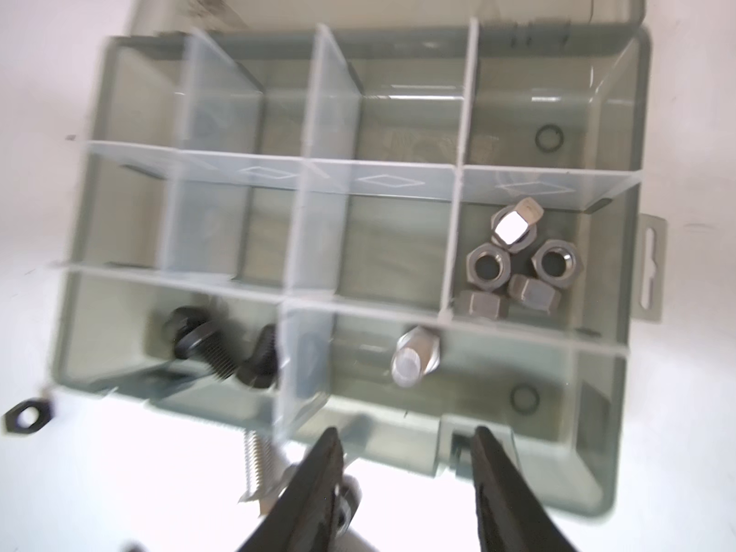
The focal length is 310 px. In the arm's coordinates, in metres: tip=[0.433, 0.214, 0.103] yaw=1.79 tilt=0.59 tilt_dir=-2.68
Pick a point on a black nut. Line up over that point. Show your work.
Black nut: at (42, 405)
Going straight down, the gripper lands at: (427, 383)
Error right in the image: about -0.289 m
Error up in the image: about -0.028 m
Image right, in the arm's axes = (cos(yaw), sin(yaw)) = (cos(1.79), sin(1.79)) = (-0.217, 0.976)
Image up, in the arm's axes = (-sin(yaw), cos(yaw)) = (-0.976, -0.217)
Move = error right * image right + error up * image up = -0.289 * (-0.217, 0.976) + (-0.028) * (-0.976, -0.217) = (0.090, -0.276) m
New position = tip + move = (0.433, 0.214) + (0.090, -0.276) = (0.523, -0.062) m
Distance to move = sqrt(0.090^2 + (-0.276)^2) = 0.290 m
Already lined up (within 0.02 m)? 0.290 >= 0.02, so no
